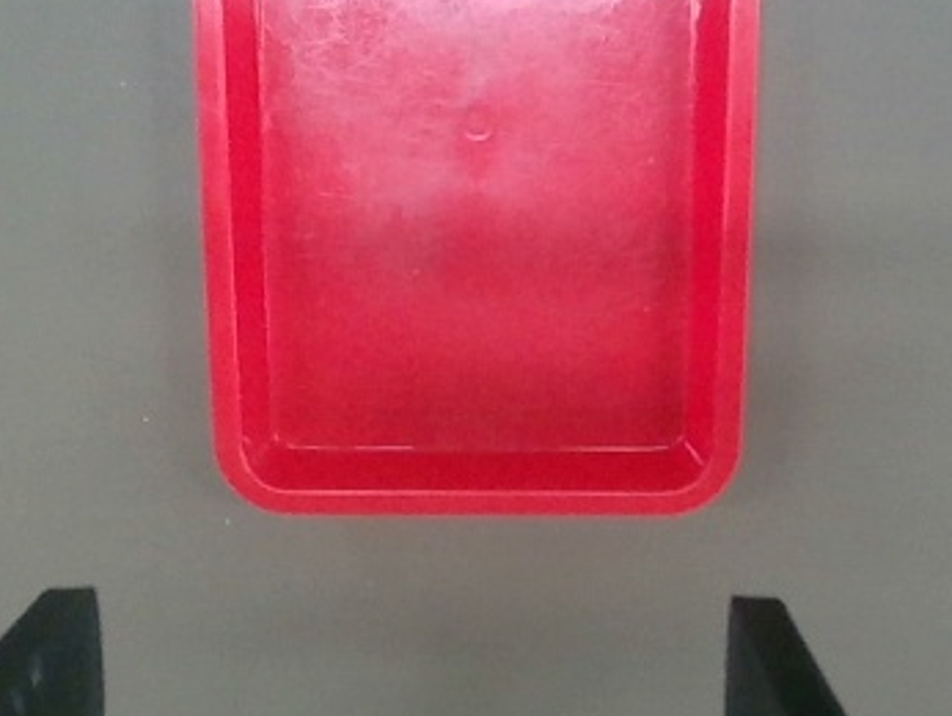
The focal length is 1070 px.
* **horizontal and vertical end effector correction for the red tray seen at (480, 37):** 1 centimetre to the right, 11 centimetres up.
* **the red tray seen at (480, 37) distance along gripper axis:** 38 centimetres.
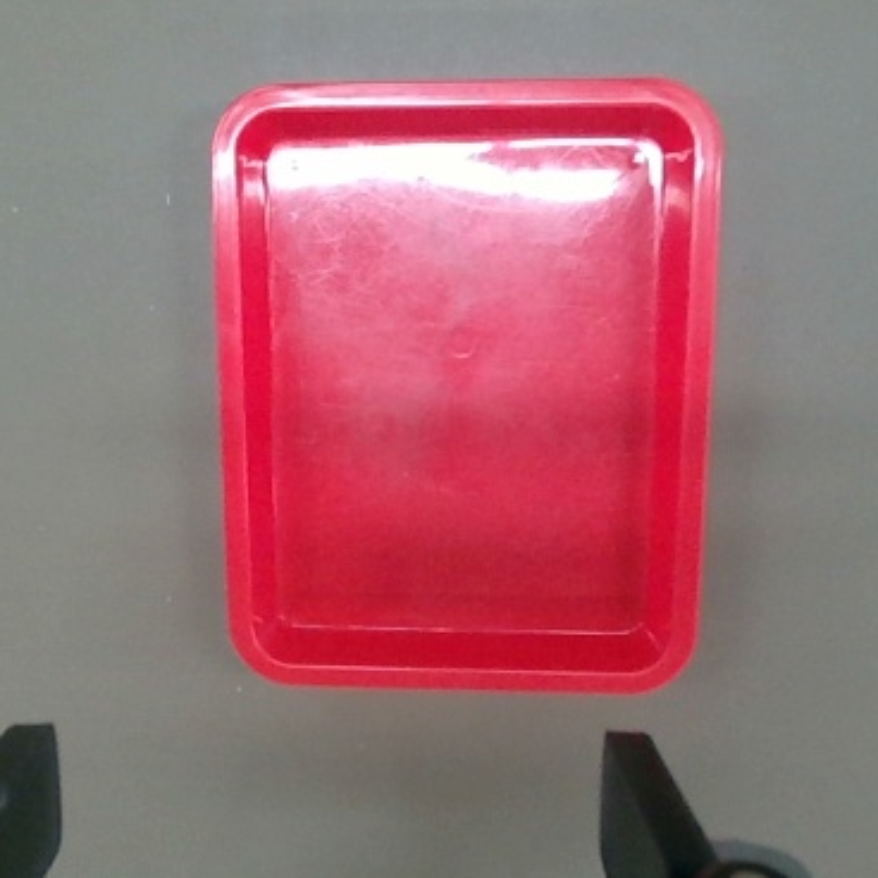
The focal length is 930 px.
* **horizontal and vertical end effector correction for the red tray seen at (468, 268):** 5 centimetres to the right, 10 centimetres up.
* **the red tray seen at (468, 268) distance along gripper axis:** 36 centimetres.
